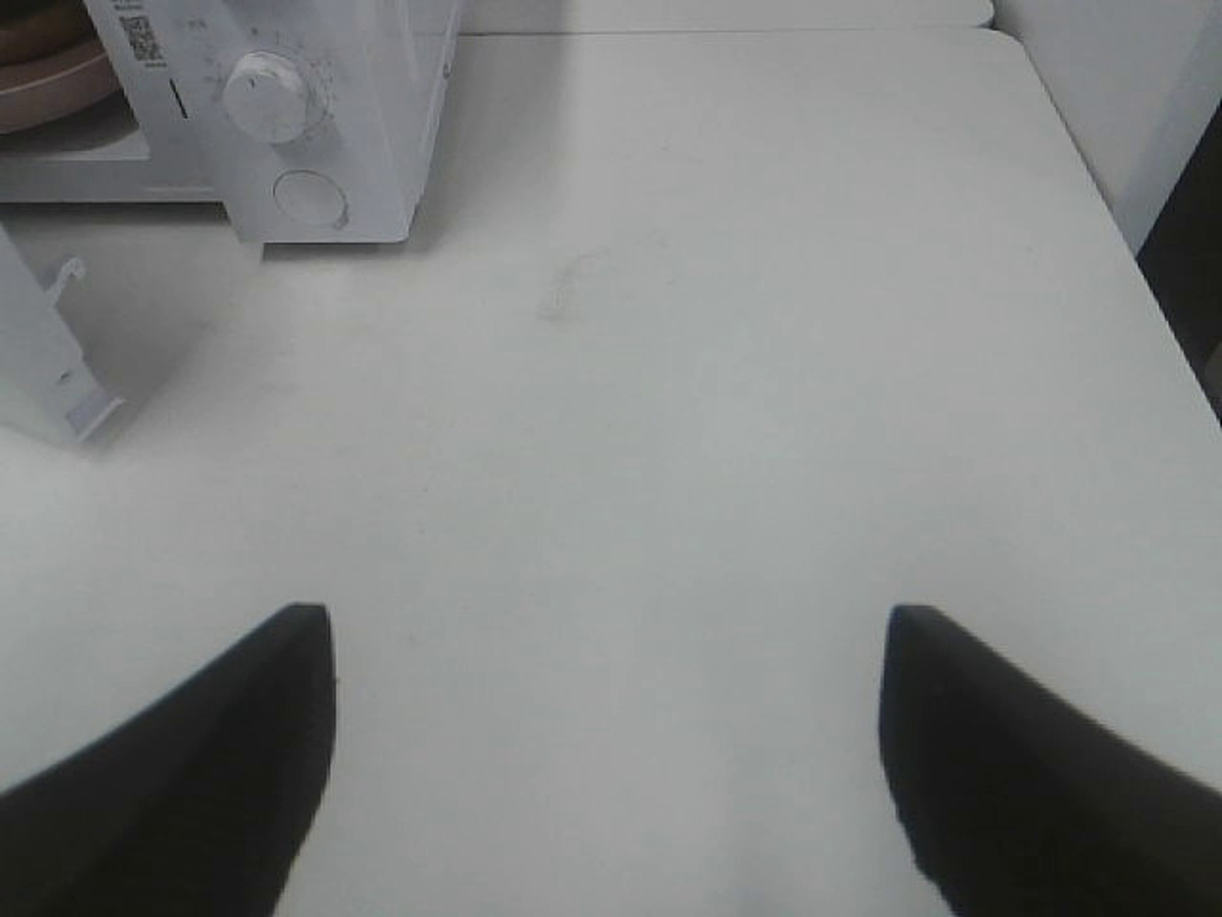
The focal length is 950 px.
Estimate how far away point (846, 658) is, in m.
0.374
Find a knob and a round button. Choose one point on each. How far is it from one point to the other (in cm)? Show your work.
Knob: at (270, 96), depth: about 43.1 cm
Round button: at (312, 199), depth: about 49.4 cm
Gap across the image: about 3.1 cm
Depth gap = 49.4 - 43.1 = 6.3 cm
Straight-line distance = sqrt(gap across the image^2 + depth gap^2) = sqrt(3.1^2 + 6.3^2) = 7.0 cm
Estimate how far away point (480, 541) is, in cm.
41.5
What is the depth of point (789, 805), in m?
0.339
